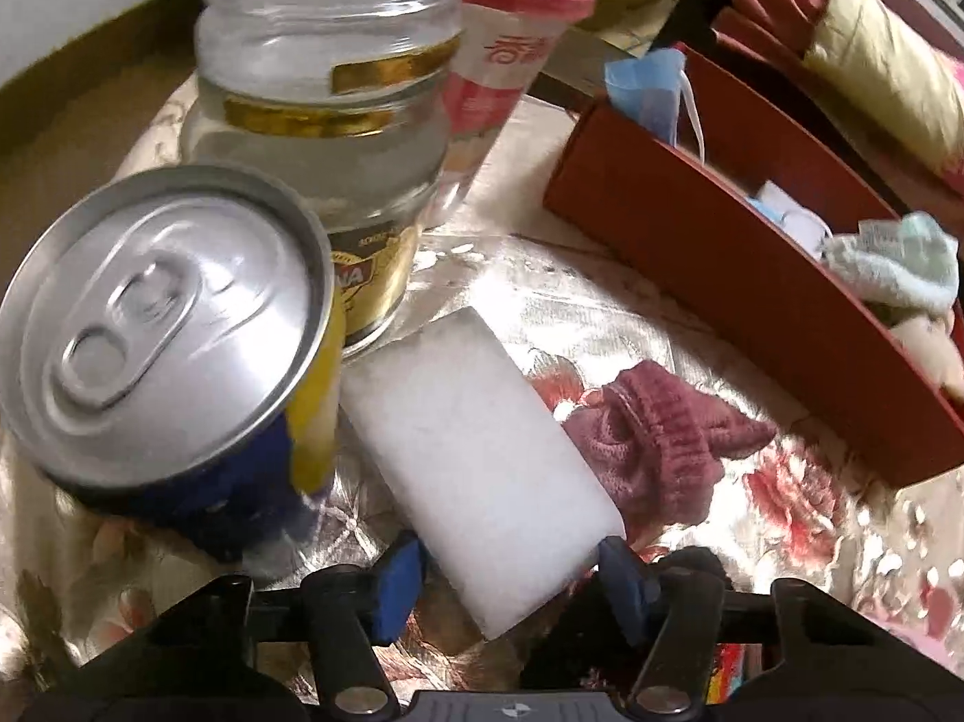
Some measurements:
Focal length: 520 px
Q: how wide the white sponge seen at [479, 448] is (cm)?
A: 5 cm
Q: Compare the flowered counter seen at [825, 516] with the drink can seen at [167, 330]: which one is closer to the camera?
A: The drink can
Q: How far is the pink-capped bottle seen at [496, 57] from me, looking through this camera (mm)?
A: 127 mm
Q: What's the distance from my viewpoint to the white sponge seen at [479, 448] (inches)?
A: 6 in
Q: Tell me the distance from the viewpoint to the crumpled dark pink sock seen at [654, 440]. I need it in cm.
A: 16 cm
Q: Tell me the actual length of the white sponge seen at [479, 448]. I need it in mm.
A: 92 mm
